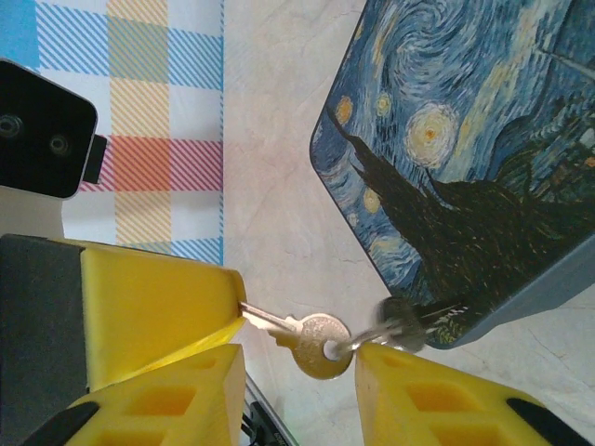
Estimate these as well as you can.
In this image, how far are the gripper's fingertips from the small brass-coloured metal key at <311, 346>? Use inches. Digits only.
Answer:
0.2
